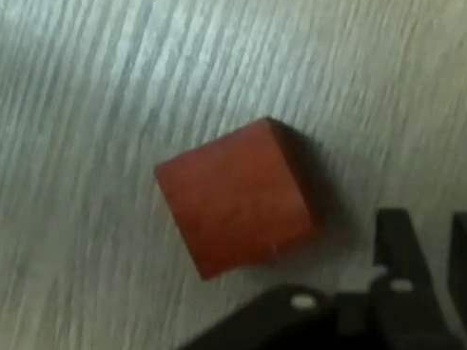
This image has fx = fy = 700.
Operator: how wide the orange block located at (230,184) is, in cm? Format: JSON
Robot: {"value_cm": 3.9}
